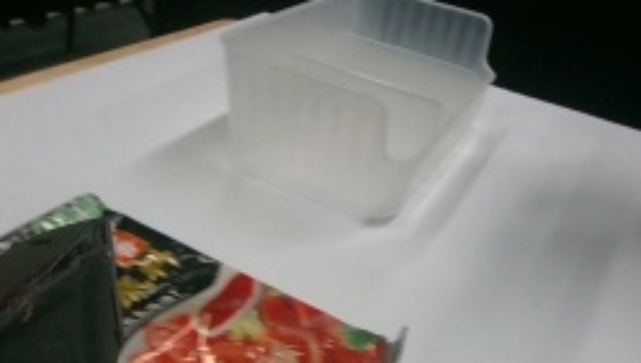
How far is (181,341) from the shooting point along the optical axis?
227 mm

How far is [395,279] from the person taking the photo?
32.4 cm

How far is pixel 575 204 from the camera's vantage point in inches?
16.43

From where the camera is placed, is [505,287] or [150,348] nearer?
[150,348]

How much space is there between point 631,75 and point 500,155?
0.339 meters

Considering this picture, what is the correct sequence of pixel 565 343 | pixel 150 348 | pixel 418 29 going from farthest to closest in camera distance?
pixel 418 29 > pixel 565 343 > pixel 150 348

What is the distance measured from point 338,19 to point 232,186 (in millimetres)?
196

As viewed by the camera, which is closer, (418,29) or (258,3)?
(418,29)

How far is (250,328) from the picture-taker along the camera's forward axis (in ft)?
0.768

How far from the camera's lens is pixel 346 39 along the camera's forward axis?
0.497m

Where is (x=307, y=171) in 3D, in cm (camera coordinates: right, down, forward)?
(-0.8, -0.6, 37.1)

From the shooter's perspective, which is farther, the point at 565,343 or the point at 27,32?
the point at 27,32

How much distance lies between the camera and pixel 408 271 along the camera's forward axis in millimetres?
331

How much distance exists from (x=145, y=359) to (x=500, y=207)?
27.9 cm

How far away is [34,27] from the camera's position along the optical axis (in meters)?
2.394

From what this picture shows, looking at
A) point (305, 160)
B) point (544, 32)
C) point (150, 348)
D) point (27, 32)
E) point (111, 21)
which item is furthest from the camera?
point (111, 21)

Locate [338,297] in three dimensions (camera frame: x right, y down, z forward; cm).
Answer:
(1.0, 6.4, 30.7)

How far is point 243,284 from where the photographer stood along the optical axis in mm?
268

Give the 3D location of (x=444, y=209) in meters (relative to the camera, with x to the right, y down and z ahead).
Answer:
(0.088, 0.020, 0.394)

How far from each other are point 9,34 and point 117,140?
7.268 feet

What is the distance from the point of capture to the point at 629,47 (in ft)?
2.248

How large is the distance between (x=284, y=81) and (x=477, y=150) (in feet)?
0.686

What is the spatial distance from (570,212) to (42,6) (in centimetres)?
252.4
